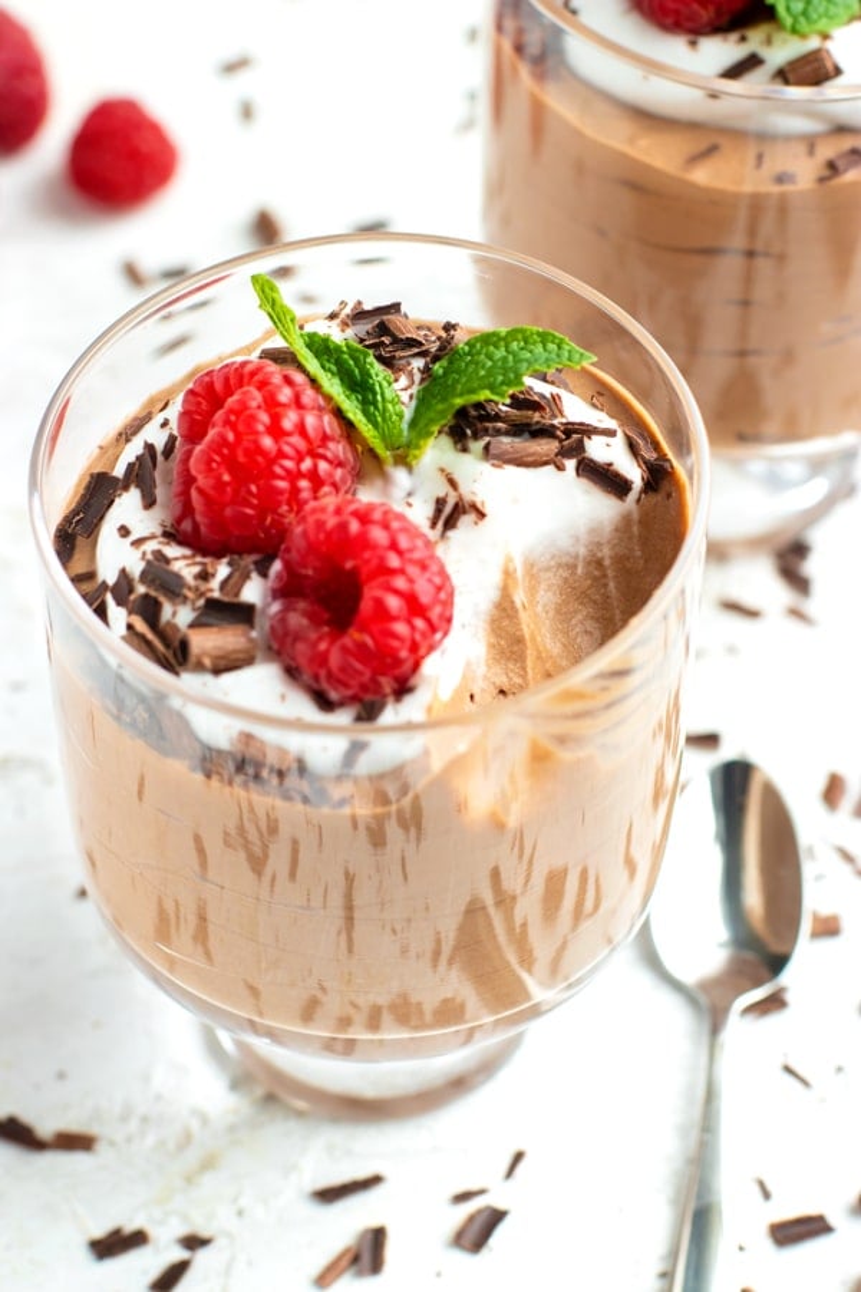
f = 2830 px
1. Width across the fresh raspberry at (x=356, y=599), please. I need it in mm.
20 millimetres
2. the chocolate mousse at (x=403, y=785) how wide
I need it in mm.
84 millimetres
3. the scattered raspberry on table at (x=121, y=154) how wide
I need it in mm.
20 millimetres
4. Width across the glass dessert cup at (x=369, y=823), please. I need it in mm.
72 millimetres
